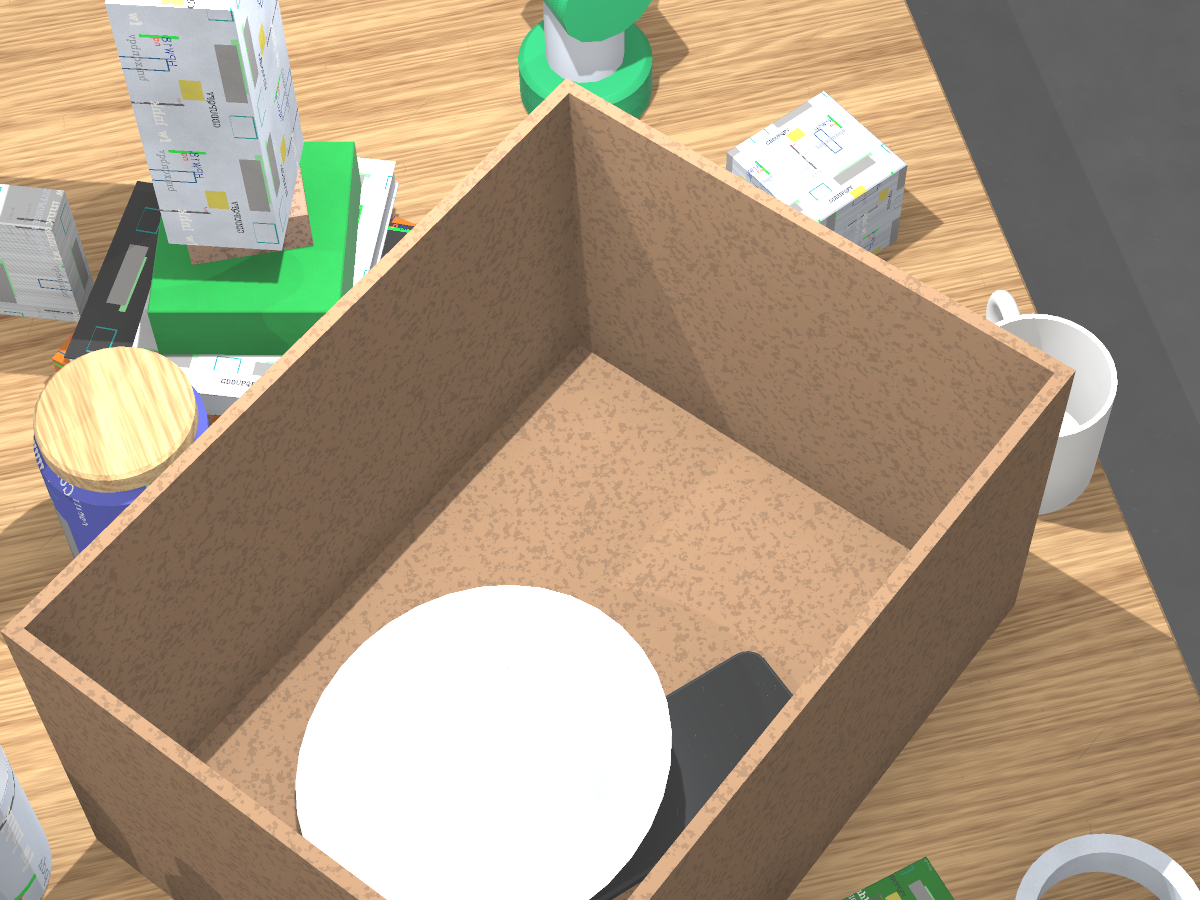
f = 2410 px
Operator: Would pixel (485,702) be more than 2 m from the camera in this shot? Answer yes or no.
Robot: no
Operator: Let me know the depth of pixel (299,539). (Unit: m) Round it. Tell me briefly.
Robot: About 1.2 m from the camera.
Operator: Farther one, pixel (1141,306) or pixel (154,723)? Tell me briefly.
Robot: I think pixel (1141,306).
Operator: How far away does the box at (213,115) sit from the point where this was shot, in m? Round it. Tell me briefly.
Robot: Around 1.2 m.
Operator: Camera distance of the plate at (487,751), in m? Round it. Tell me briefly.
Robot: The plate at (487,751) sits about 1.2 m away.
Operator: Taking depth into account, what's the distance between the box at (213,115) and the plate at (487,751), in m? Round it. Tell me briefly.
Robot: I get 0.3 m.
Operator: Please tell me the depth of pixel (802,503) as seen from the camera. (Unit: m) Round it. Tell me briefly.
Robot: Pixel (802,503) sits about 1.3 m away.
